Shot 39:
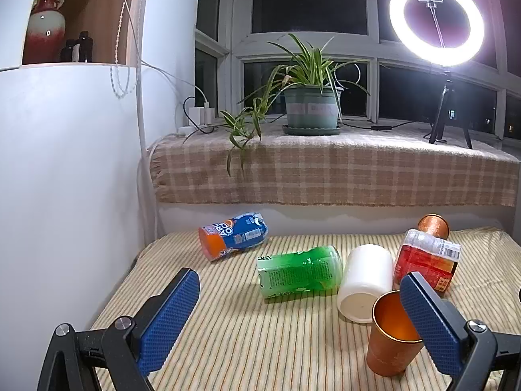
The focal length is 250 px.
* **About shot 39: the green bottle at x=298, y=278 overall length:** 12cm.
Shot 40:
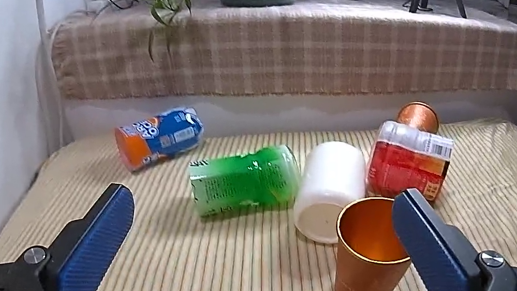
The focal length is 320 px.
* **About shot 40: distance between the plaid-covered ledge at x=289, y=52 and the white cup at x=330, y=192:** 26cm.
